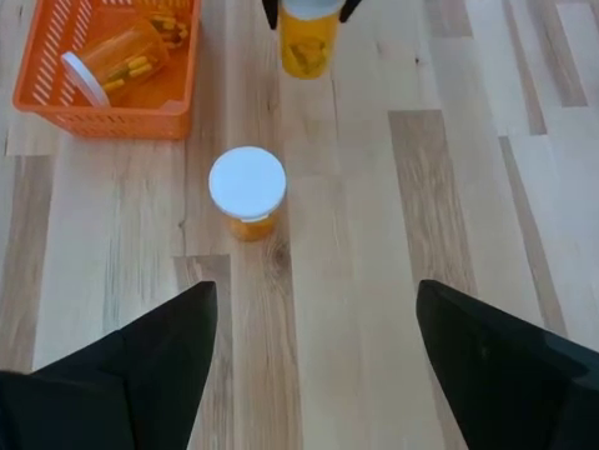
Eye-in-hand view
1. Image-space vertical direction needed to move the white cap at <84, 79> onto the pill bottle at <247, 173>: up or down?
Down
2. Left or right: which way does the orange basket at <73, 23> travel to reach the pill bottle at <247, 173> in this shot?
Right
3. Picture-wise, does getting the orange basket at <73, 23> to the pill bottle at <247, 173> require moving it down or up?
Down
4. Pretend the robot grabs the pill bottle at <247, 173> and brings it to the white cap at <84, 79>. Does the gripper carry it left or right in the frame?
Left
